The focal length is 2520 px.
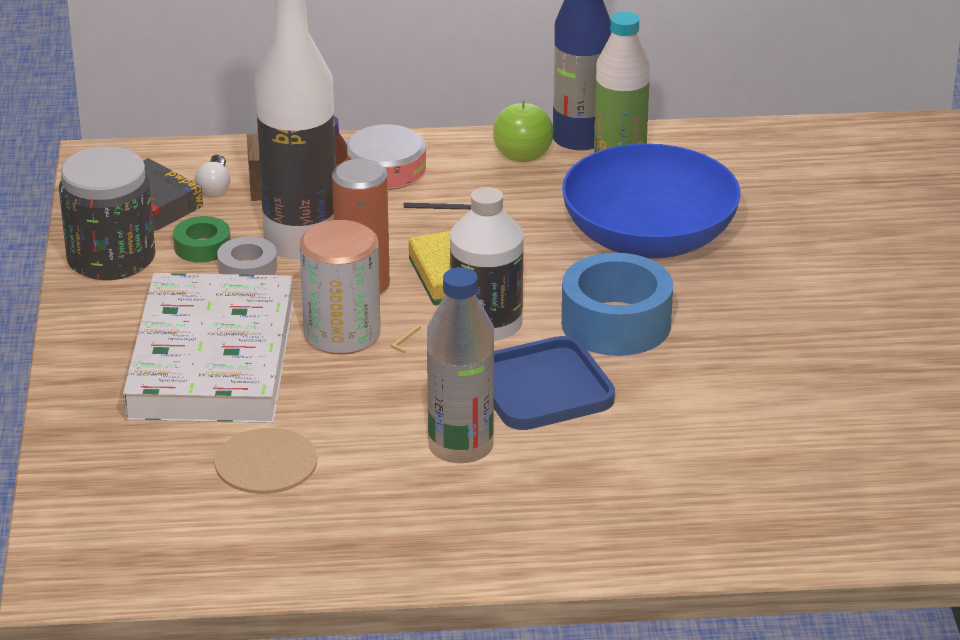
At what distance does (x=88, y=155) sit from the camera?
2.492 meters

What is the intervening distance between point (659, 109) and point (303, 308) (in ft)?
2.817

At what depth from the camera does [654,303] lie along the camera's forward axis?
7.831 feet

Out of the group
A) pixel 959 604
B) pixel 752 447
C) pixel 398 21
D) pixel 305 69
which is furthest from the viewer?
pixel 398 21

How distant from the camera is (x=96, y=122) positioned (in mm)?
3073

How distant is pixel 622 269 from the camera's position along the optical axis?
2.452m

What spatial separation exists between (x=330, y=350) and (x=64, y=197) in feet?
1.022

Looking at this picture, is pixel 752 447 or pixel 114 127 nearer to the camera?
pixel 752 447

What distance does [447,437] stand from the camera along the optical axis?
7.375ft

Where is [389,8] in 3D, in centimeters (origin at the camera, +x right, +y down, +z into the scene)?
(-10.8, -37.3, 301.3)

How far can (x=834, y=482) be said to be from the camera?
223.9 centimetres

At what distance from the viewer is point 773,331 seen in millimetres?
2433

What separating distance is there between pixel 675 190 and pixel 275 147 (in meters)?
0.431

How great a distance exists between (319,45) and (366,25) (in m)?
0.062

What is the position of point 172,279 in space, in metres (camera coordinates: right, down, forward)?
(-0.299, -0.039, 2.452)

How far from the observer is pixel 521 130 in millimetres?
2654

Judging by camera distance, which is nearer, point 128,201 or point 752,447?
point 752,447
